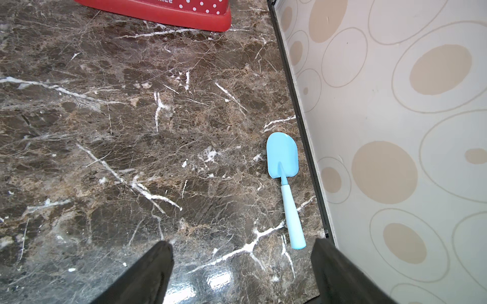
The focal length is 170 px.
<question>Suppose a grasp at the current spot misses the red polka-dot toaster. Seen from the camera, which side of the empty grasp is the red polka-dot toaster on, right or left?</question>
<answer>Left</answer>
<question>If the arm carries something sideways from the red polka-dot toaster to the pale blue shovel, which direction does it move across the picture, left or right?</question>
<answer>Right</answer>
